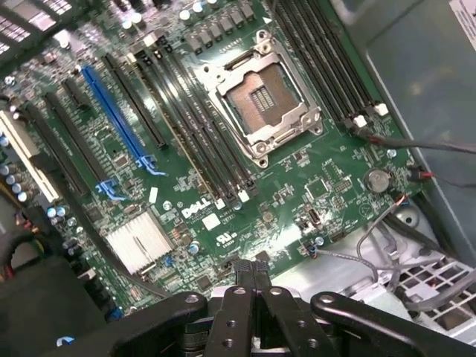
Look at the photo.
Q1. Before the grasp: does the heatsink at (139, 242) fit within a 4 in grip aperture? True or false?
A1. True.

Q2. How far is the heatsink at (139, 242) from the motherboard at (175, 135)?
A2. 3.9 in.

